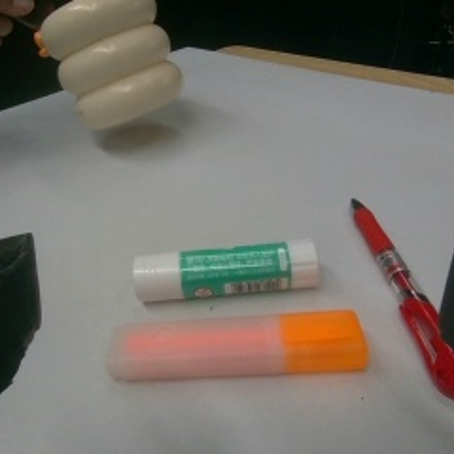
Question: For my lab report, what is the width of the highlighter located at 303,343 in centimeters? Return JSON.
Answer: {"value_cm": 2.5}

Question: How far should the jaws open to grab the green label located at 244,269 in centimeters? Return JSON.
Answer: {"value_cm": 2.4}

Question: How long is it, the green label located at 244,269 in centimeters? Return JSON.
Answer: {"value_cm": 5.5}

